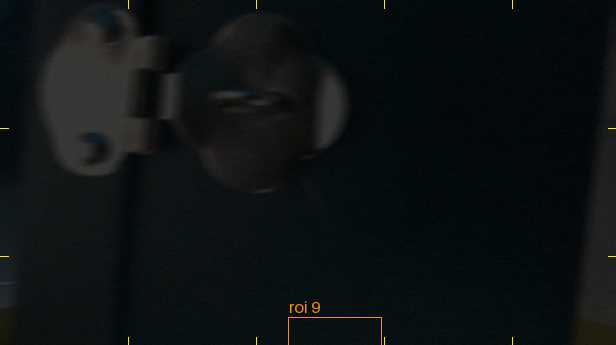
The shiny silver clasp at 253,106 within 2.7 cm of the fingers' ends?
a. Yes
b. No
b
